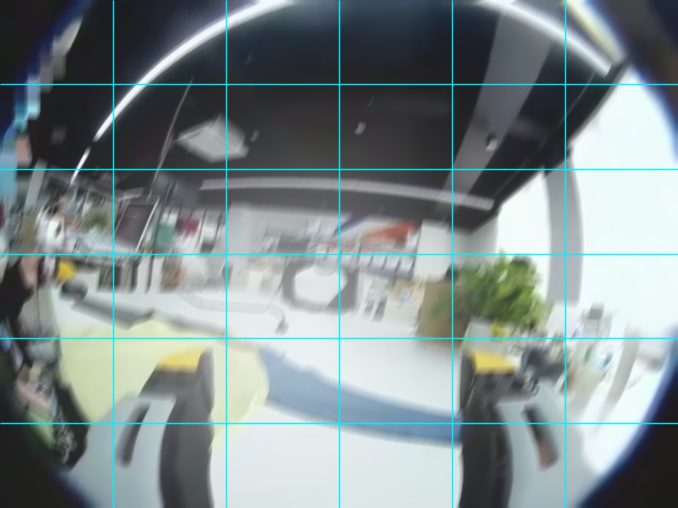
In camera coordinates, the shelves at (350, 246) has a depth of 5.52 metres.
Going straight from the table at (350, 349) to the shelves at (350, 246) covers 4.95 metres.
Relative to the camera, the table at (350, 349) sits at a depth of 0.60 metres.
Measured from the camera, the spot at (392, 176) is 3.82 metres away.
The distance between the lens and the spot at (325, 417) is 0.25 metres.
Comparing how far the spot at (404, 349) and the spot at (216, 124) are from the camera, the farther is the spot at (216, 124).
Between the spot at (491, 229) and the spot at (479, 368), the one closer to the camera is the spot at (479, 368).
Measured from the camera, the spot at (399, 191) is 3.76 metres away.
